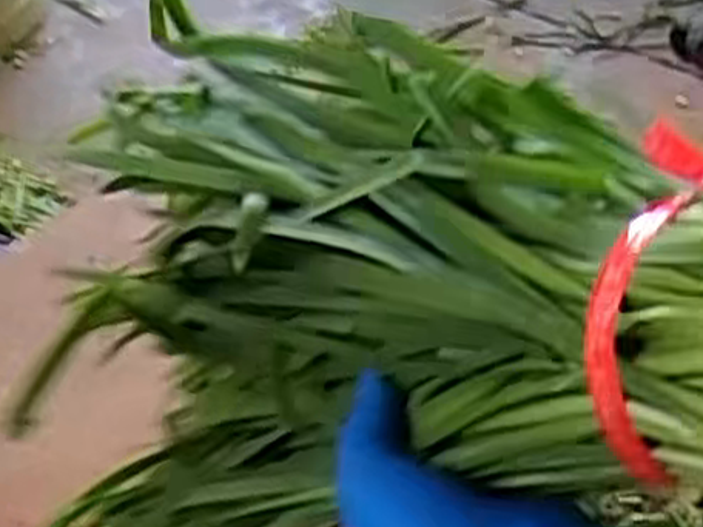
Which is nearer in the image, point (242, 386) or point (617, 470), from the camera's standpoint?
point (617, 470)

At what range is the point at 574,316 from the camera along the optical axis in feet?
1.10

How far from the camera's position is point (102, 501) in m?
0.53

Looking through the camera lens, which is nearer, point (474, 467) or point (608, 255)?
point (608, 255)

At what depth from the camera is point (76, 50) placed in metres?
1.53

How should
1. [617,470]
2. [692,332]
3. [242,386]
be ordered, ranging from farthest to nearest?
[242,386] → [617,470] → [692,332]

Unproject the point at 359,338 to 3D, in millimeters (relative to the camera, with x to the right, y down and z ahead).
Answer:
(3, 26, 413)

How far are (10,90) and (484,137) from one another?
1191 millimetres

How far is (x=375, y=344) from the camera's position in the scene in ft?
1.35

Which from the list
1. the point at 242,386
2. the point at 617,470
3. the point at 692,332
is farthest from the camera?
the point at 242,386

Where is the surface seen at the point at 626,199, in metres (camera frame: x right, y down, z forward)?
(0.082, -0.019, 0.354)

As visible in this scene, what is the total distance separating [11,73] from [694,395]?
1.31 meters

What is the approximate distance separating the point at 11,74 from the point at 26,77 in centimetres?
2.1

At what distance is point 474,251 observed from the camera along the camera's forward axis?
36.7 centimetres

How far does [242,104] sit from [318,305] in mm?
119

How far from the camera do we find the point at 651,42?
4.608ft

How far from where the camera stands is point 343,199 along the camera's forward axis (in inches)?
15.79

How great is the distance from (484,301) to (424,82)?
0.08 metres

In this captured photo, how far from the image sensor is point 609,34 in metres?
1.42

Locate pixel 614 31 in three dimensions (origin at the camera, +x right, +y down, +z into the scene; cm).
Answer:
(31.2, -27.4, 142.2)

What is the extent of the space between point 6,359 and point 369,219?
1.303 feet

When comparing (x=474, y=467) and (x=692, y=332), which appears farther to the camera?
(x=474, y=467)

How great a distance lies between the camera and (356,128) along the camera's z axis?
1.463 feet
